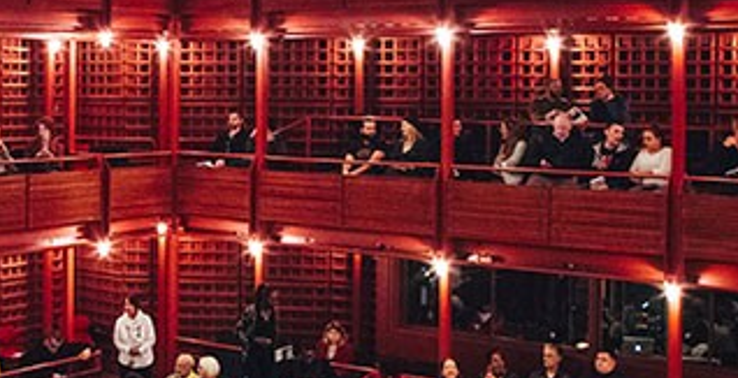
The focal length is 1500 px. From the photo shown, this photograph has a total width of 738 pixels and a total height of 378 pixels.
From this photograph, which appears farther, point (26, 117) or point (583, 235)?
point (26, 117)

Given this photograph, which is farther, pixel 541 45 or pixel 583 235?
pixel 541 45

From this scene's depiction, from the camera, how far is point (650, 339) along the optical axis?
800 inches

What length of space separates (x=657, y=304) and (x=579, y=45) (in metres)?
3.91

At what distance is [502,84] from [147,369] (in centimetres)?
662

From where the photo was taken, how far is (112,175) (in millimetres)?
20722

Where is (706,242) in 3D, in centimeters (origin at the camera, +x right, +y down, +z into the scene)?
(375, 61, 1744)

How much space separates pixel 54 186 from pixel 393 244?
4537 millimetres

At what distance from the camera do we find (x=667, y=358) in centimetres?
1903

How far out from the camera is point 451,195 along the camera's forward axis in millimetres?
19256

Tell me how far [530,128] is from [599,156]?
95 centimetres

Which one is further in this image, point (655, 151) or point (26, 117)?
point (26, 117)

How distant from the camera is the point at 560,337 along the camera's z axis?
68.8 ft

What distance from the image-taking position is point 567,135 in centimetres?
1841

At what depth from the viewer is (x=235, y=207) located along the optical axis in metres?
21.1

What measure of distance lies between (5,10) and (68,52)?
342 centimetres

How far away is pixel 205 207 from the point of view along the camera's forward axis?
21496 millimetres

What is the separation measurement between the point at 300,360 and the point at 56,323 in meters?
6.33

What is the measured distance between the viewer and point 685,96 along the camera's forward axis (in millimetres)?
19239

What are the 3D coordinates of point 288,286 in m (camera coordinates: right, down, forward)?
(-1.24, 1.51, 23.30)

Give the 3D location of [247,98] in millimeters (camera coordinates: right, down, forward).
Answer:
(-1933, -1438, 23912)
